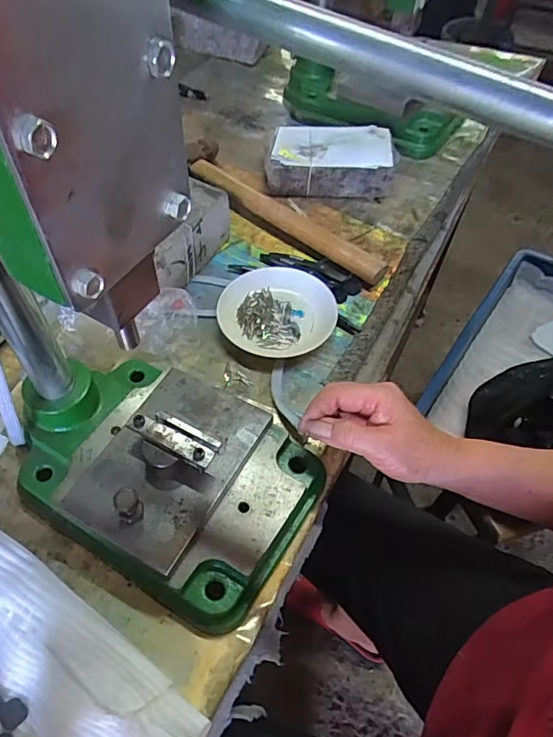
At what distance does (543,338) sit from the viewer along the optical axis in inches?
32.02

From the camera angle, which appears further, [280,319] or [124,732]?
[280,319]

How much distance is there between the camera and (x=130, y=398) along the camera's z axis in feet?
1.377

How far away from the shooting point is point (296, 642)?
0.812 metres

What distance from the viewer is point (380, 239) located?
608 millimetres

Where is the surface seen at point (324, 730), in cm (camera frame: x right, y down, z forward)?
(7.4, 56.1, 73.7)

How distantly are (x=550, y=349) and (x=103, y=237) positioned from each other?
0.783 meters

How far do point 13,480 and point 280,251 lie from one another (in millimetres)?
373

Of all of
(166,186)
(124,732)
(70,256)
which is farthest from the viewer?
(124,732)

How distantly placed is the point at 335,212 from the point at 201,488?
0.406 m

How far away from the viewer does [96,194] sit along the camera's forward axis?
17.9 centimetres

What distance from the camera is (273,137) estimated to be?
0.666 m

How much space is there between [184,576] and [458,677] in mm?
217

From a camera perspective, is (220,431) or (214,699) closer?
(214,699)

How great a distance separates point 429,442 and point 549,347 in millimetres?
544

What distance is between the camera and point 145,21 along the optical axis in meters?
0.170

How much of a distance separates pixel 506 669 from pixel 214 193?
0.499 m

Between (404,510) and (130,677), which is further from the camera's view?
(404,510)

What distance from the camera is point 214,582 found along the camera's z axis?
345 millimetres

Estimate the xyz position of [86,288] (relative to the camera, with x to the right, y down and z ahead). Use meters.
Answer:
(-0.072, -0.030, 0.189)

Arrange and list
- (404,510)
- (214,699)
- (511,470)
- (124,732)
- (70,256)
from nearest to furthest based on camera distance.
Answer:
1. (70,256)
2. (124,732)
3. (214,699)
4. (511,470)
5. (404,510)

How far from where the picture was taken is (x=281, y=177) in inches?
25.10

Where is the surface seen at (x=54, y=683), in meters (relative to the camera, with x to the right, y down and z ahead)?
(-0.144, 0.204, 0.297)
